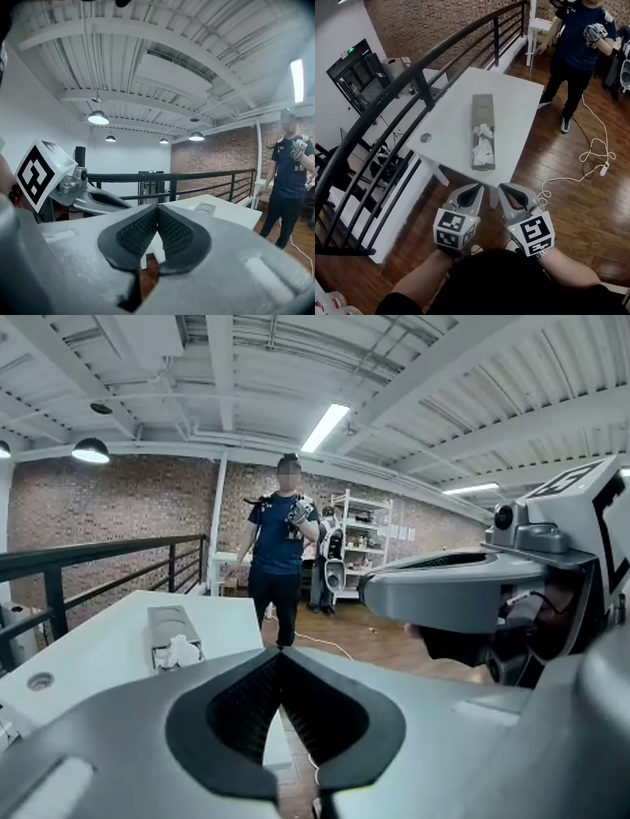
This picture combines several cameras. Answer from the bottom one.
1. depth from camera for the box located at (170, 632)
40.6 cm
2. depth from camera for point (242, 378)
169.4 cm
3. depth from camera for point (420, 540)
485.5 cm
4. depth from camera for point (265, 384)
185.9 cm
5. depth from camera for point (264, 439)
269.8 cm
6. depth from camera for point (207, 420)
252.7 cm
